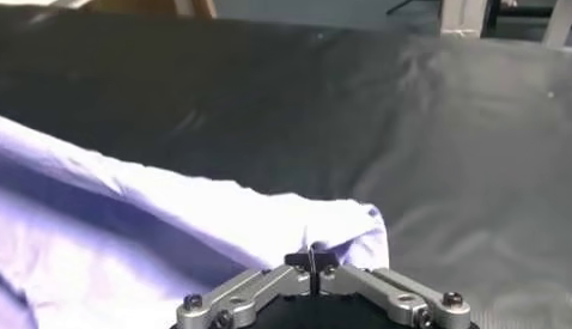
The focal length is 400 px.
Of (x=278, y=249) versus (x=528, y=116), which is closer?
(x=278, y=249)

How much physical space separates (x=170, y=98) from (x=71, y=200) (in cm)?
17.9

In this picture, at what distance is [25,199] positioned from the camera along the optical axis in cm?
36.5

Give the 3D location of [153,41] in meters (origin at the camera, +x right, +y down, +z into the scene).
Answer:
(-0.202, -0.188, 0.601)

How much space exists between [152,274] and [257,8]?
2630 mm

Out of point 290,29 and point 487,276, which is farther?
point 290,29

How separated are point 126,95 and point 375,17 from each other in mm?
2138

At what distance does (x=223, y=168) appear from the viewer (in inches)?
15.20

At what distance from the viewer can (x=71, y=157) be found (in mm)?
307

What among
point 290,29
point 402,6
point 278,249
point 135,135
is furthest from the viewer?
point 402,6

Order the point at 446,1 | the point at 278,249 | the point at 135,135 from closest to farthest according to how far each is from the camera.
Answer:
the point at 278,249 → the point at 135,135 → the point at 446,1

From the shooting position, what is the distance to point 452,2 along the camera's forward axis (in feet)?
3.659

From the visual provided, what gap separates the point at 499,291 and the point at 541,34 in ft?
7.093

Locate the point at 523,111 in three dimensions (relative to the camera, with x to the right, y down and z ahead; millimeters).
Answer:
(238, -53, 388)

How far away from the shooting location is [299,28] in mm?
572

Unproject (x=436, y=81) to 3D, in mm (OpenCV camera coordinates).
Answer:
(169, -93, 440)

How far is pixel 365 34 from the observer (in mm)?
537

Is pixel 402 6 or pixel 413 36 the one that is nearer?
pixel 413 36

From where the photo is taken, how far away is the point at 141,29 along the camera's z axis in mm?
635

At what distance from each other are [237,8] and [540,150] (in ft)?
8.658

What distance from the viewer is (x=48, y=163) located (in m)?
0.315

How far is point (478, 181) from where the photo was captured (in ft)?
1.098

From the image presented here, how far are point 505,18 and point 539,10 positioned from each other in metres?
0.188
